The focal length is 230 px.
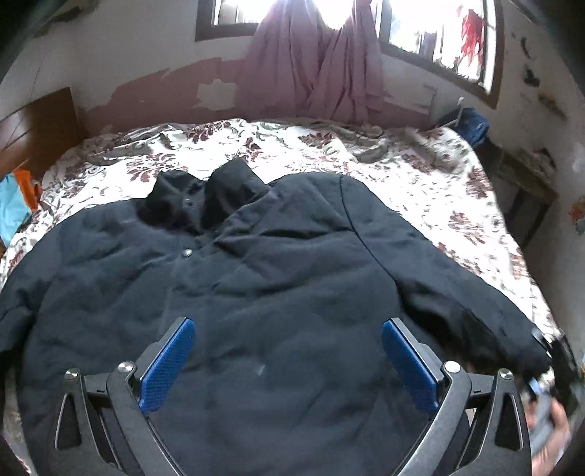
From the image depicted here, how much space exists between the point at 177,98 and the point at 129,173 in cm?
74.2

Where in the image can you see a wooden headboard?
(40, 125)

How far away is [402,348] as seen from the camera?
0.083 metres

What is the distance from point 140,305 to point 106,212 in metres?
0.168

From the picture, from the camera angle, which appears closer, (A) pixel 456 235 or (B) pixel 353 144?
(A) pixel 456 235

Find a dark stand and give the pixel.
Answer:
[527, 187]

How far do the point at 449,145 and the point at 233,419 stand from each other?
1.124 m

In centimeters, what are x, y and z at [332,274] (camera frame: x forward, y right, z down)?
(22.2, 4.3, 2.0)

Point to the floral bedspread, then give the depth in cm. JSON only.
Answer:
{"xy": [366, 154], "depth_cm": 69.7}

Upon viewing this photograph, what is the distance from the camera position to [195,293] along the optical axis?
0.233 metres

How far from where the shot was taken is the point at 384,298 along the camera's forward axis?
0.200 metres

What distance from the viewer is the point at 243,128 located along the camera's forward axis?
2.256 feet

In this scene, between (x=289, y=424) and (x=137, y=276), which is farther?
(x=137, y=276)

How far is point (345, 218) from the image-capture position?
0.275m

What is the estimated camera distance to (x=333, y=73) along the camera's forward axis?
0.754 meters

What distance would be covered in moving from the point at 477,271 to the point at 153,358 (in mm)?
507

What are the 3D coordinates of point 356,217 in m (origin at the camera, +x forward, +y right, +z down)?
(0.276, 0.086, -0.047)

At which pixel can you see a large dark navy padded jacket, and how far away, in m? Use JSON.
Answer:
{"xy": [256, 293], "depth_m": 0.222}

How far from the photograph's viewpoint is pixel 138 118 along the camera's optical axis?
0.841m

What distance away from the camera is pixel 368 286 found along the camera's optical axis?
20.9 cm

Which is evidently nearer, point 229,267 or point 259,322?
point 259,322
